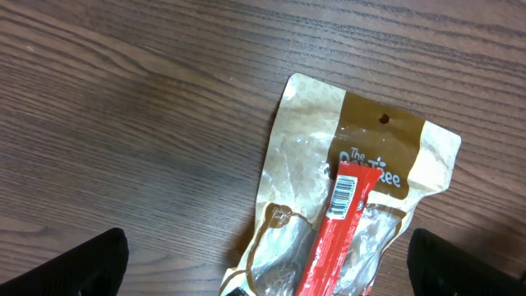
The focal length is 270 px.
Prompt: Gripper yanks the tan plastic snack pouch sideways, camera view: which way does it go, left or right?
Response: left

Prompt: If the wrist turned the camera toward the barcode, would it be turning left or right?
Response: right

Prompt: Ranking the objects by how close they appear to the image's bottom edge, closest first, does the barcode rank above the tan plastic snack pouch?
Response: yes

